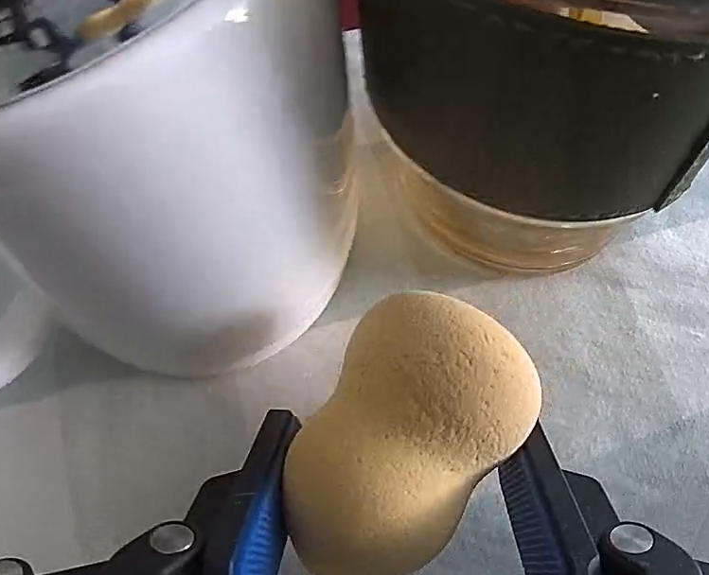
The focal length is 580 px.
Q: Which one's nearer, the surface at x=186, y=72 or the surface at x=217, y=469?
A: the surface at x=186, y=72
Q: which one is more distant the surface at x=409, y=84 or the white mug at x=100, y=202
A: the surface at x=409, y=84
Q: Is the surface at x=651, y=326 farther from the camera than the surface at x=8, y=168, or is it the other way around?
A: the surface at x=651, y=326
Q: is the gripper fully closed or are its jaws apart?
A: its jaws are apart, with an object between them.
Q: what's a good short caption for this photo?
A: gripper holding a tan sponge near two cups
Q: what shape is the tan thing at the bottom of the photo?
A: it's rounded at both ends with a narrower waist, a bit like a peanut.
